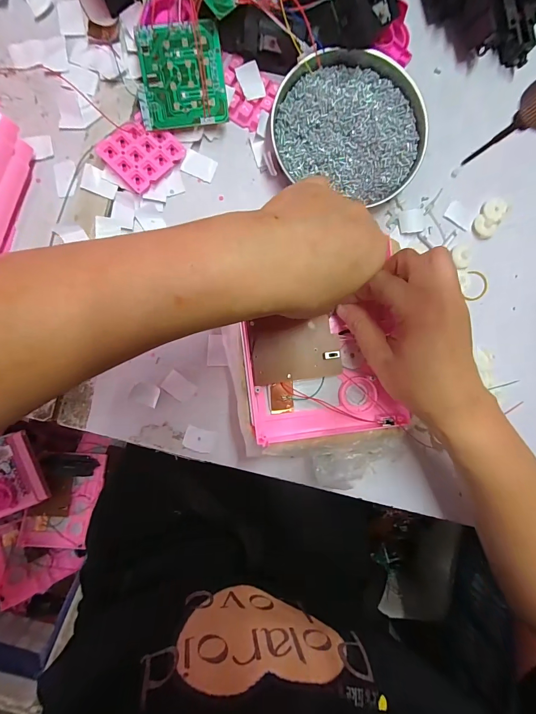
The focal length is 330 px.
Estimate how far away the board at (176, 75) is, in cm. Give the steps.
Endpoints: (181, 23), (181, 129)
True size ≈ 8.8 cm
Size in pixels = 129 − 23 = 106 px
Depth = focal length × true size / size in pixels = 330 × 8.8 / 106 = 27.4 cm
